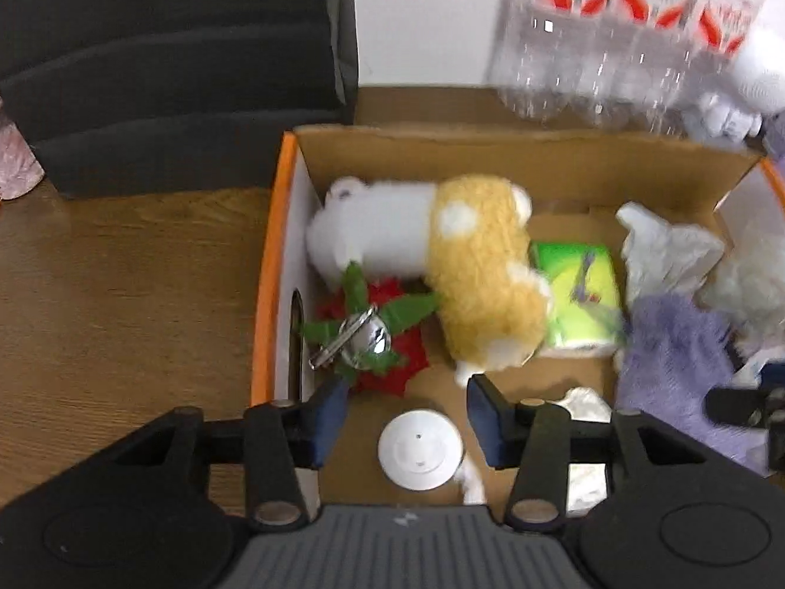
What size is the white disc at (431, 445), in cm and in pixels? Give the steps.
True size ≈ 4.1 cm
Edges: (379, 463), (461, 436)
Apparent size = sqrt((461 - 379)^2 + (463 - 436)^2) = 86 px
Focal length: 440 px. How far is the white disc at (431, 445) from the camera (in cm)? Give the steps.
Depth = focal length * true size / apparent size = 440 * 4.1 / 86 = 21.0 cm
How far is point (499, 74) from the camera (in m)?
0.323
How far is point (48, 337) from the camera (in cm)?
22.7
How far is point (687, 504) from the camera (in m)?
0.051
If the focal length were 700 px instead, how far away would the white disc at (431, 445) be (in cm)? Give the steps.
Depth = focal length * true size / apparent size = 700 * 4.1 / 86 = 33.4 cm
